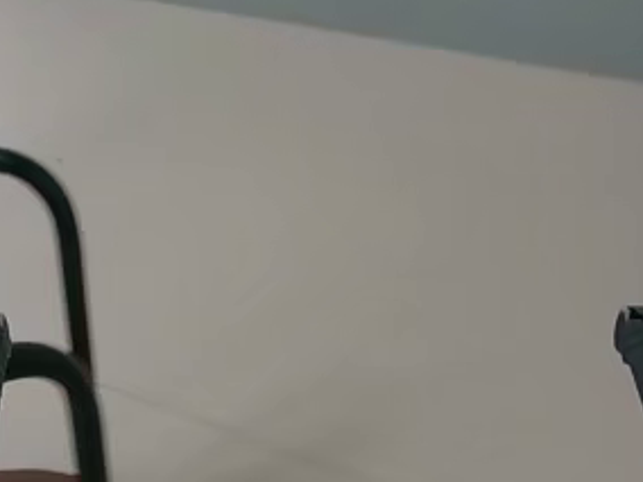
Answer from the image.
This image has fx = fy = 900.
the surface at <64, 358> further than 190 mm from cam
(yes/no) No.
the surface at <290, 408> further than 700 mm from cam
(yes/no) No.
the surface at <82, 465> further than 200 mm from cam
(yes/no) No.
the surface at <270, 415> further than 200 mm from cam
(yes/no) Yes.
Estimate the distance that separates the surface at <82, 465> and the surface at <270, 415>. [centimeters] About 15.1 cm.
